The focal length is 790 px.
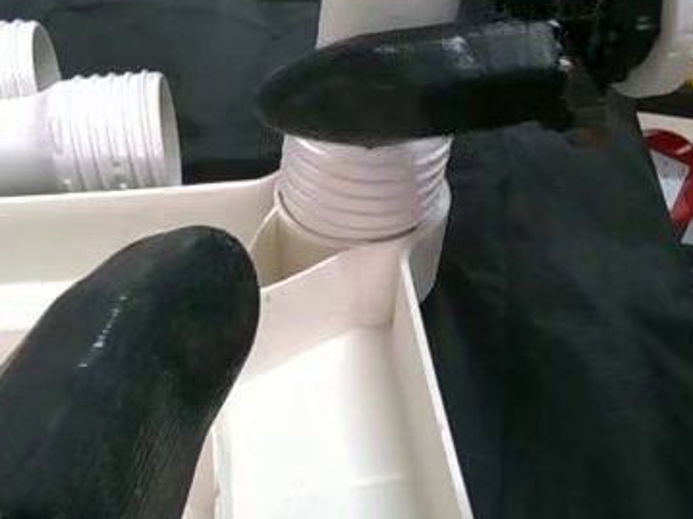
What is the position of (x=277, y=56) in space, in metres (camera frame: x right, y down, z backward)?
(-0.035, -0.105, -0.403)

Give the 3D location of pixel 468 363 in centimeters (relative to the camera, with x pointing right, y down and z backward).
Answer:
(4.0, 3.3, -24.9)

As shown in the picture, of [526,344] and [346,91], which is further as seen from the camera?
[526,344]

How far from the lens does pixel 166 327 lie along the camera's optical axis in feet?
0.250

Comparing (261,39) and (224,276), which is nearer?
(224,276)

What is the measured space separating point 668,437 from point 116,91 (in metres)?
0.216

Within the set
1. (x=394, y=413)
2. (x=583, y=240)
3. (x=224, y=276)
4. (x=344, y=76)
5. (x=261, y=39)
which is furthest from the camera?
(x=261, y=39)

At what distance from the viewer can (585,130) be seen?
0.624 feet

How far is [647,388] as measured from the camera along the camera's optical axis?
238 mm

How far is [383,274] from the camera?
25.0cm

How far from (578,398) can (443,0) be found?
0.125 meters

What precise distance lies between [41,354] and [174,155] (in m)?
0.237

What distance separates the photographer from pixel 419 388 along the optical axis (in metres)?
0.219

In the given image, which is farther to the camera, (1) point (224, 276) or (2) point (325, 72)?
(2) point (325, 72)

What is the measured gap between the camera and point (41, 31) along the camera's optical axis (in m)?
0.316

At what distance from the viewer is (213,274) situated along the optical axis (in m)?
0.089

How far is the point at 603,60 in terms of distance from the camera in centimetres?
20.1

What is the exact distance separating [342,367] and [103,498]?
0.184 meters

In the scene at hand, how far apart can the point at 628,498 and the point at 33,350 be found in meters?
0.184

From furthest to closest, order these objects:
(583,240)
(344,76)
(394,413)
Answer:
(583,240)
(394,413)
(344,76)

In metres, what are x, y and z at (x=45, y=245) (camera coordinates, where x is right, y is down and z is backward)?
(-0.097, -0.005, -0.262)

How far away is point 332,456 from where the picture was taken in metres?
0.221

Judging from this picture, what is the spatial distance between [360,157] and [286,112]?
3.9cm
